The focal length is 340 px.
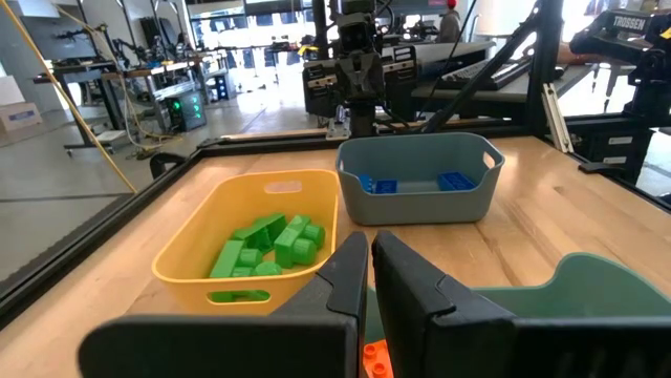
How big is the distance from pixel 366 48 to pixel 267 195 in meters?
0.289

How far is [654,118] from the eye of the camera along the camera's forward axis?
69.3 centimetres

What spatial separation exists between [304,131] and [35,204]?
3.111 m

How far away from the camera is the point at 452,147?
20.09 inches

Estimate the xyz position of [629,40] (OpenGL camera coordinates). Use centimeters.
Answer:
(49.4, 25.7, -57.0)

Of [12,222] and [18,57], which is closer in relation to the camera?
[12,222]

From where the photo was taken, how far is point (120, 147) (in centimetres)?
408.8

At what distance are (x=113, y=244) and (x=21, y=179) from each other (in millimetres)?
4056

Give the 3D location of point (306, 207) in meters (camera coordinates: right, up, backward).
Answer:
(-0.039, -0.019, -0.424)

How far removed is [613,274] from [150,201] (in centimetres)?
60.4

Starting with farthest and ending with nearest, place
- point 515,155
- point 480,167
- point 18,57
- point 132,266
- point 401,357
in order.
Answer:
point 18,57
point 515,155
point 480,167
point 132,266
point 401,357

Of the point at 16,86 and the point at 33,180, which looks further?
the point at 16,86

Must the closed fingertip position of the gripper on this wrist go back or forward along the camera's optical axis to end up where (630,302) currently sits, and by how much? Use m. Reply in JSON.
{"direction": "forward", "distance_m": 0.095}

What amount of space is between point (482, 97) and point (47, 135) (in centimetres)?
589.6

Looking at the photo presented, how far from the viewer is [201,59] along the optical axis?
484.0cm

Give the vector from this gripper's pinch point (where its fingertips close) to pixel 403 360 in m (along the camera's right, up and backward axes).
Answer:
(0.004, -0.018, 0.034)

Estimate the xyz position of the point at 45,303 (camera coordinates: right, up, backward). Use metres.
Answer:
(-0.310, -0.118, -0.356)

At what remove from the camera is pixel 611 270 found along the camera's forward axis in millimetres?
218

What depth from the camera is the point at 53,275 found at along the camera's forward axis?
0.386 meters

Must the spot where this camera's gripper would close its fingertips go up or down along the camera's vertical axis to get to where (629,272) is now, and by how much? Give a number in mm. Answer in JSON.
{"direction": "down", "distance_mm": 31}

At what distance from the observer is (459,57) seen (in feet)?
3.573

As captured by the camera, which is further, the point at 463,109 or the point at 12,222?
the point at 12,222

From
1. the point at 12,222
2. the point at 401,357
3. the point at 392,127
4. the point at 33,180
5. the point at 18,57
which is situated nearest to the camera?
the point at 401,357

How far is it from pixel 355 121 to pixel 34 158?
4.849m

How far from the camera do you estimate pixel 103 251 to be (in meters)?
0.439

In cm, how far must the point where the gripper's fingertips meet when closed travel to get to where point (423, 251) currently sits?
29.2

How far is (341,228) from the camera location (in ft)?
1.441
